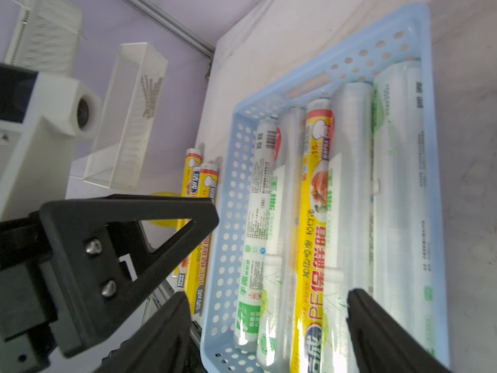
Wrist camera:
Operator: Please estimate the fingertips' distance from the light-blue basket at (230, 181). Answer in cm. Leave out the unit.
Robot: 24.0
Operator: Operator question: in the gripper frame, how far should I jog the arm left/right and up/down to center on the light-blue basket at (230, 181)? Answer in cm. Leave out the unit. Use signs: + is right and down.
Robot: (-5.8, 5.4)
